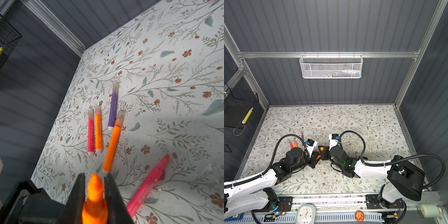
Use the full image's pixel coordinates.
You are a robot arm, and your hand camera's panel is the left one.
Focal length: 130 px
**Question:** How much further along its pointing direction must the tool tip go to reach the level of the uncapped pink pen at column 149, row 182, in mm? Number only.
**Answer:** 65

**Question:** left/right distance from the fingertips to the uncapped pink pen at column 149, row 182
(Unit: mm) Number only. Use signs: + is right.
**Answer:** 81

